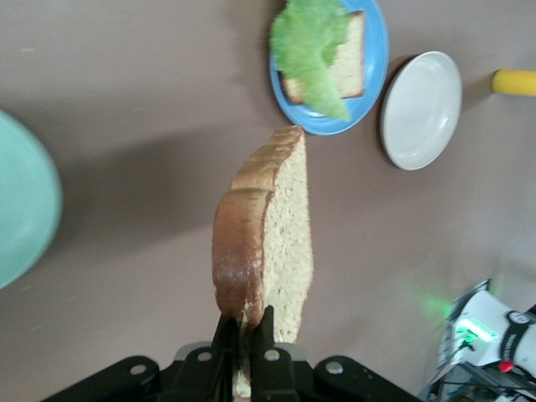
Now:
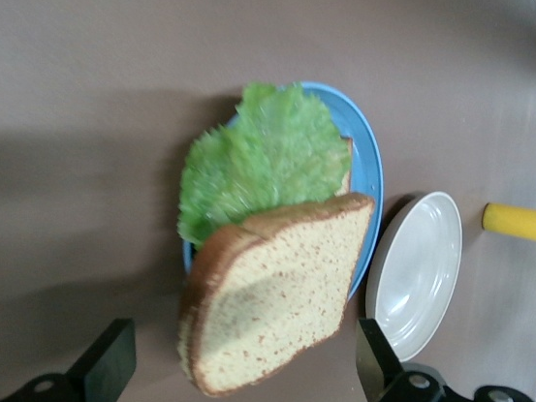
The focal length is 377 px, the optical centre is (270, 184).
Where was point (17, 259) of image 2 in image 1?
[204, 70]
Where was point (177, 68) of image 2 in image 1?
out of view
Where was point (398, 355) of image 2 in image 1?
[407, 166]
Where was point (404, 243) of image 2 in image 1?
[411, 89]
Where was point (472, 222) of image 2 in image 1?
[480, 83]
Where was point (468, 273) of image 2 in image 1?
[476, 124]
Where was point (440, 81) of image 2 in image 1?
out of view
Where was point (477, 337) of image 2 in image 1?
[488, 180]
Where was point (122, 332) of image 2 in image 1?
on the gripper
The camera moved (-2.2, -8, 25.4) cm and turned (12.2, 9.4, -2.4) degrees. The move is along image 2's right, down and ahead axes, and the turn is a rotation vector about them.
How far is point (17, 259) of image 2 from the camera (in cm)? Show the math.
Match in image 1: (204, 70)
Lens distortion: small
With the camera's turn undone = (204, 70) rotated by (-12.2, -9.4, 2.4) degrees = (145, 147)
Parallax in x = 145 − 17 = 128 px
Pixels from centre = 145 − 270 = -125 px
Depth = (focal length × move right − pixels from centre × move ahead) ÷ parallax = (377 × (-2.2) − (-125) × 25.4) ÷ 128 = (-829.4 − (-3175)) ÷ 128 = 2345.6 ÷ 128 = 18.3 cm
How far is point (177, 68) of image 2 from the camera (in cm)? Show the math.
Match in image 1: out of view, so can't triangulate
Depth ≈ 22.3 cm
